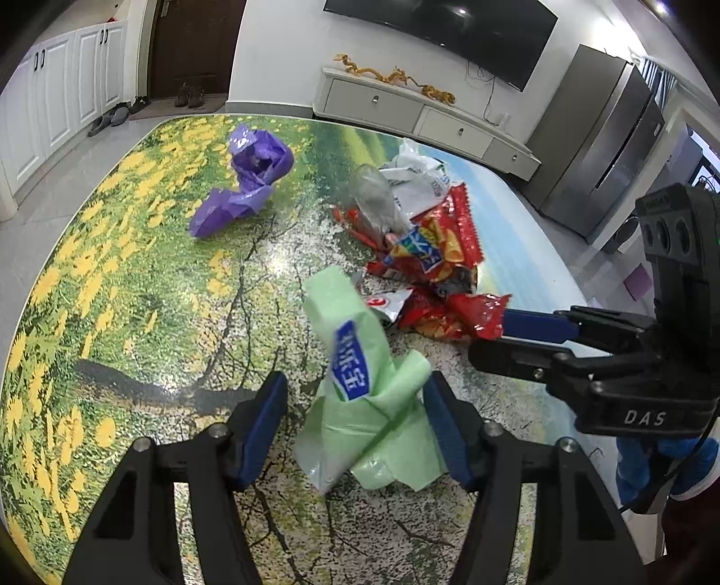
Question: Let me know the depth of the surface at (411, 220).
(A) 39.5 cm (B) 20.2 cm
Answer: (B) 20.2 cm

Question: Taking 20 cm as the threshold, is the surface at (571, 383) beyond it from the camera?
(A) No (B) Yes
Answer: (A) No

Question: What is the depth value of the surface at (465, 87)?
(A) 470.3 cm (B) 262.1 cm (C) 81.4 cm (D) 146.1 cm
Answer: (D) 146.1 cm

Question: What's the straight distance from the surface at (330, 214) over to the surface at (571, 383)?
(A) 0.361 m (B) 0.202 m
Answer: (B) 0.202 m

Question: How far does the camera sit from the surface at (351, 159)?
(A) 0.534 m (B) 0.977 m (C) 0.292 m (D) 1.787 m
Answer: (C) 0.292 m

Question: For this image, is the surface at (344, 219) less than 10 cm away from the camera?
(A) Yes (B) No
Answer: (B) No

